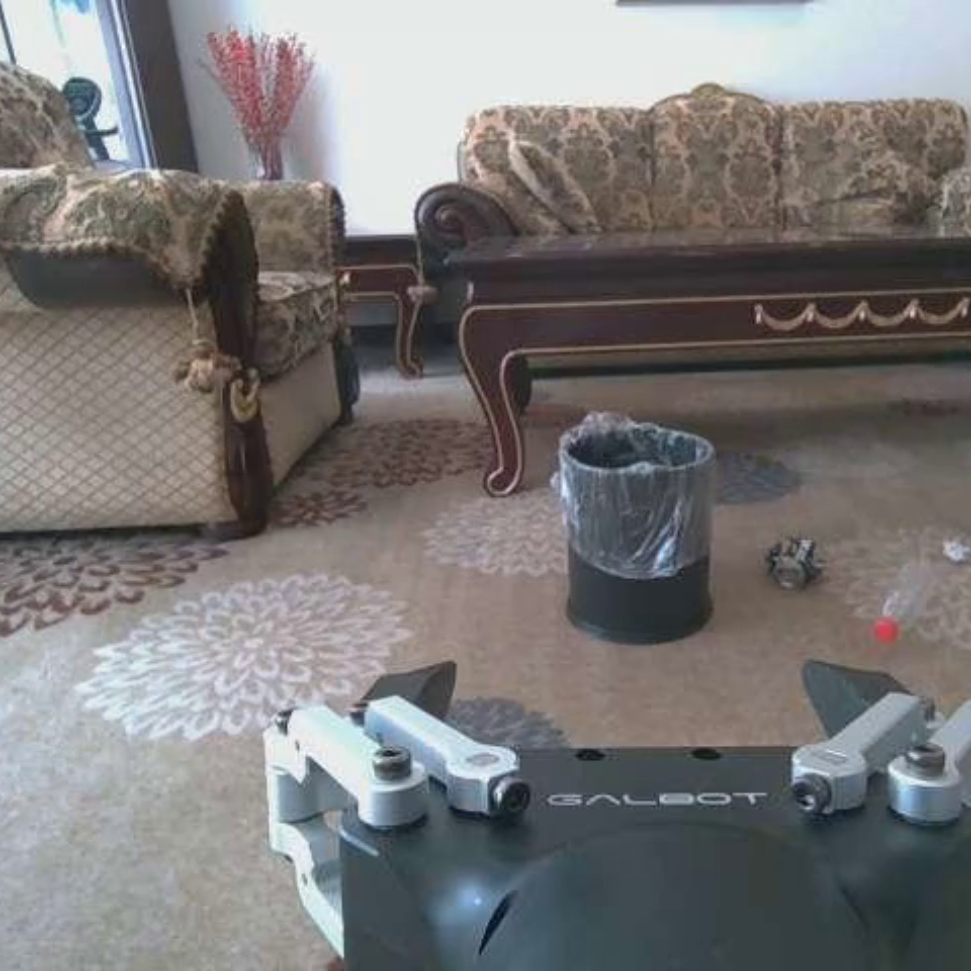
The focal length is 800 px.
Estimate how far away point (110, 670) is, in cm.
111.4
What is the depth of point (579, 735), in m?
0.953
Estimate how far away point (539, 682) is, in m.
1.063
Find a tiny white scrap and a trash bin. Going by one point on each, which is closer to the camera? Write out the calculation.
Tiny white scrap: at (955, 547), depth ≈ 138.5 cm
Trash bin: at (636, 531), depth ≈ 108.8 cm
Compare the depths: 108.8 < 138.5
Answer: trash bin
